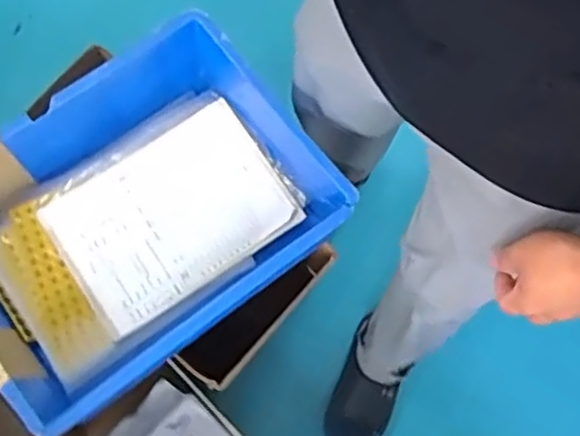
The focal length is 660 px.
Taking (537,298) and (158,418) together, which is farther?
(158,418)

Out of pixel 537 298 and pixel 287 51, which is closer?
pixel 537 298

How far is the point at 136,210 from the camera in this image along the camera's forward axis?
36.31 inches

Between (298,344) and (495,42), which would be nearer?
(495,42)

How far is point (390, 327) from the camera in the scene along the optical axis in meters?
1.067

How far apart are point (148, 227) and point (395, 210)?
1.867 feet

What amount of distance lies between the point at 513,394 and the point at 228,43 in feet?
3.393

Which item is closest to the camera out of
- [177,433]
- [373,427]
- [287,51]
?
[287,51]

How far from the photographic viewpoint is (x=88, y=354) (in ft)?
2.907

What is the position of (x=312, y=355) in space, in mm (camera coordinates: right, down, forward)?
(40, 264, 1292)

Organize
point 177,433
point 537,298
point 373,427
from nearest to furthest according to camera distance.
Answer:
point 537,298
point 177,433
point 373,427

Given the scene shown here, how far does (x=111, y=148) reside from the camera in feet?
3.185

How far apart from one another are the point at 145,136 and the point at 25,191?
7.60 inches

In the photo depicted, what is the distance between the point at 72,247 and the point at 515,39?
69.8 centimetres

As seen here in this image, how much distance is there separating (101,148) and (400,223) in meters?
0.615

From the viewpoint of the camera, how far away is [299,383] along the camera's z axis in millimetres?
1288

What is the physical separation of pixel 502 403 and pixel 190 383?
744 millimetres

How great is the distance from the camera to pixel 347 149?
109.0 cm

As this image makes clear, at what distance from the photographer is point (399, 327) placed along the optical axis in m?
1.034

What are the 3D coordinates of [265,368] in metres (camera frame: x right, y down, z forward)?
(-0.048, 0.285, 1.261)

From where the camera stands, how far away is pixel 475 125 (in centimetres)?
51.1

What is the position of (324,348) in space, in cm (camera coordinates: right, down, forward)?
(6.3, 25.3, 130.1)

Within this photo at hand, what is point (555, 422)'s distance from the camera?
143.4cm
